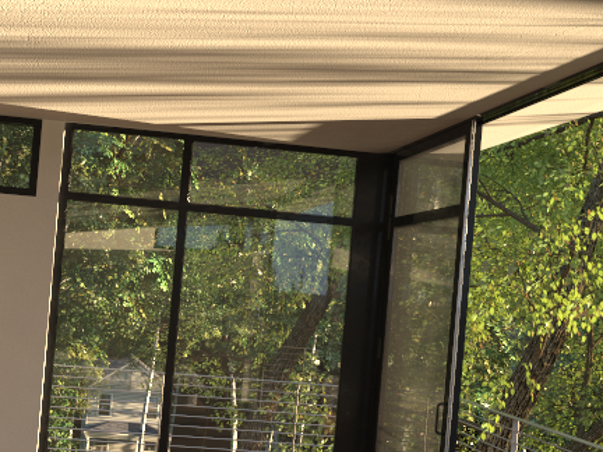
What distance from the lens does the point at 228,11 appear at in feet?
10.9

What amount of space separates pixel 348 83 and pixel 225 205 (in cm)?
341

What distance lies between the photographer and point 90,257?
26.3 feet

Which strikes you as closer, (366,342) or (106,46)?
(106,46)

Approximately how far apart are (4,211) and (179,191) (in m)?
1.13

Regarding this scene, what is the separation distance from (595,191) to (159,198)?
618 centimetres

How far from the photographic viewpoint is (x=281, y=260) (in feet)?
26.9

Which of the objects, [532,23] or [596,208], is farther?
[596,208]

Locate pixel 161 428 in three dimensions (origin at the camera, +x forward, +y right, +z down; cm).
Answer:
(804, -92, 134)

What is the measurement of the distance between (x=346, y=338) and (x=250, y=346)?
0.65 m

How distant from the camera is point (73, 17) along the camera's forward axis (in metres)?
3.24

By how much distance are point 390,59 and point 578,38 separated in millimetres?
638

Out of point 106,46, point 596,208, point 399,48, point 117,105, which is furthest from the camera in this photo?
point 596,208

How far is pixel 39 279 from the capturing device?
785 centimetres

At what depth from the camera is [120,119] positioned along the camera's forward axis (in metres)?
5.51

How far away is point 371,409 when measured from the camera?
8.25m

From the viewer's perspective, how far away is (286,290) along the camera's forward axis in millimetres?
8207

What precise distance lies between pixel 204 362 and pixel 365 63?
408cm

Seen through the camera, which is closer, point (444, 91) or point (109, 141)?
point (444, 91)

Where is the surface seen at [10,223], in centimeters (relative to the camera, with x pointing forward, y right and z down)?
(783, -186, -1)

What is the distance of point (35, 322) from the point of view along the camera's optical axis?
783cm

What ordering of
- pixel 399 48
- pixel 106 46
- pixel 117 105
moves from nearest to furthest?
1. pixel 106 46
2. pixel 399 48
3. pixel 117 105

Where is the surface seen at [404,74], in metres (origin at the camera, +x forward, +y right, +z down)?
(4.73, 0.39, -0.57)
